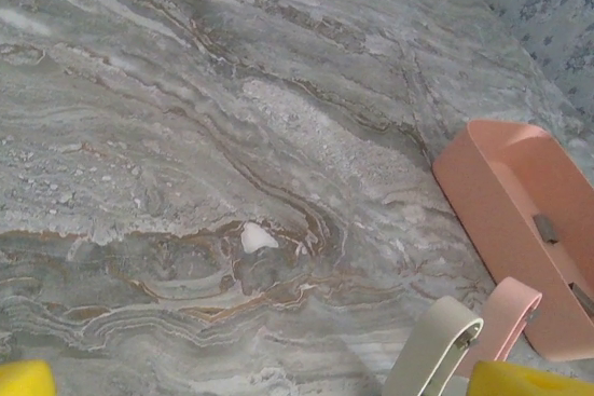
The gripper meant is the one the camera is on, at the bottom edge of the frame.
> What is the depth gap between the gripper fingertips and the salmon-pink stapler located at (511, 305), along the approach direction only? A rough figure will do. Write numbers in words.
nine centimetres
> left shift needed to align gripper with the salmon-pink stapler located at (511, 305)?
no
